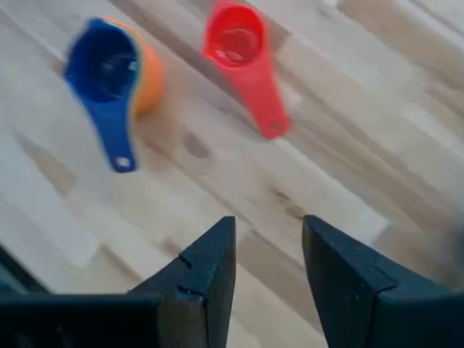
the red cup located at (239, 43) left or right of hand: Left
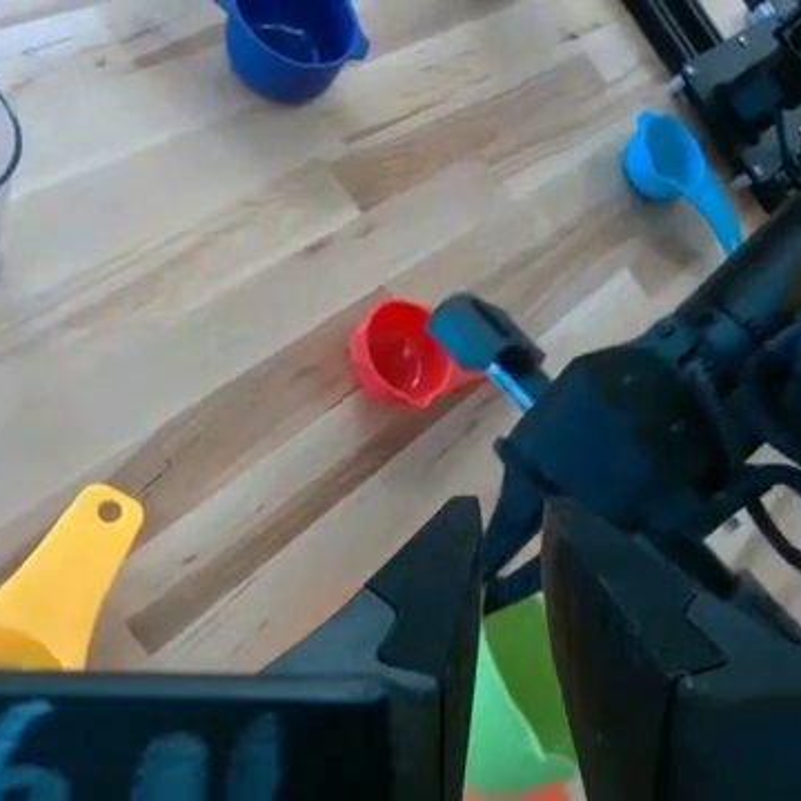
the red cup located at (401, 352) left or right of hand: Left
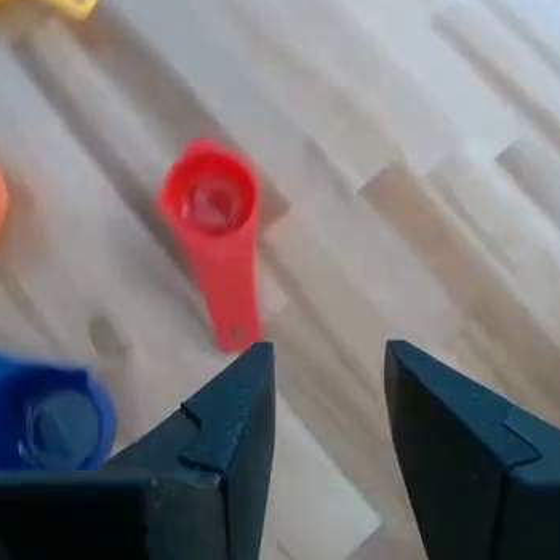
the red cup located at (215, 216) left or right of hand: Left
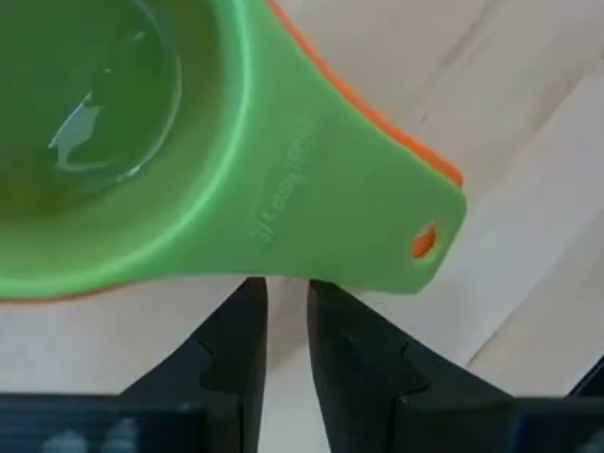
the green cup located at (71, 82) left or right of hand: Left
